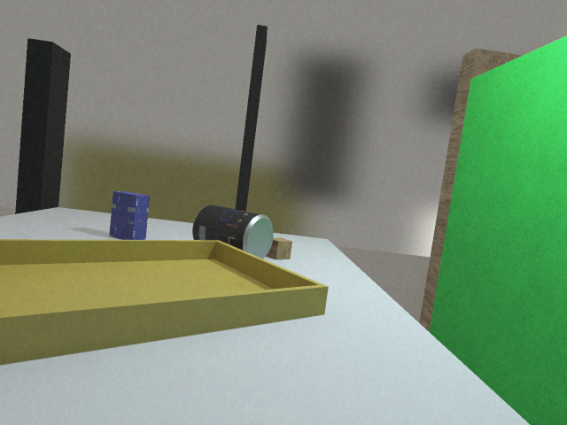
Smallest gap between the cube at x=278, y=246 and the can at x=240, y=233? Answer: 14 millimeters
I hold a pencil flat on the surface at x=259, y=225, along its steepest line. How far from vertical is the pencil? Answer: 1°
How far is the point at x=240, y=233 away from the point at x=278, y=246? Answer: 92 millimeters
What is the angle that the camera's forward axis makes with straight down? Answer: 85°
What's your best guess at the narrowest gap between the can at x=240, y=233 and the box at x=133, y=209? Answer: 88 millimeters
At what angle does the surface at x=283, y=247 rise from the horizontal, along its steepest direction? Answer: 90°
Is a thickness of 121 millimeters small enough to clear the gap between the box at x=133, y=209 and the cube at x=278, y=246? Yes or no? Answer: yes
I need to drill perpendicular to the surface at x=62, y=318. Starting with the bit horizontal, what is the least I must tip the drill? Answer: 0°
